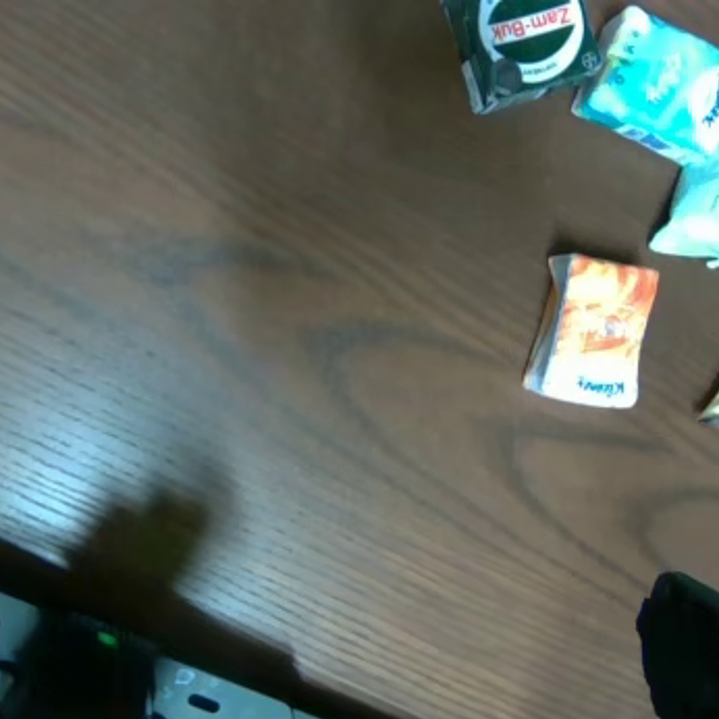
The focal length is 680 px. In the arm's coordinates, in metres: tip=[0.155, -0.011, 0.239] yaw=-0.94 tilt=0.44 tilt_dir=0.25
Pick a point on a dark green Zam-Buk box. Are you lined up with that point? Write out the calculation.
Dark green Zam-Buk box: pixel (528, 55)
Going straight down, the gripper lands at: (223, 415)
Offset right in the picture ≈ 0.146 m
Offset up in the picture ≈ 0.179 m
Picture right, in the arm's axes = (cos(yaw), sin(yaw)) = (cos(-0.94), sin(-0.94)) = (0.590, -0.808)
Picture up, in the arm's axes = (-sin(yaw), cos(yaw)) = (0.808, 0.590)
Move = offset right · picture right + offset up · picture up = 0.146 · (0.590, -0.808) + 0.179 · (0.808, 0.590) = (0.231, -0.012) m
Goal = tip + move = (0.155, -0.011) + (0.231, -0.012) = (0.386, -0.023) m
Length of the move = √(0.231² + (-0.012)²) = 0.231 m
Lined up (within 0.02 m)? 0.231 ≥ 0.02, so no
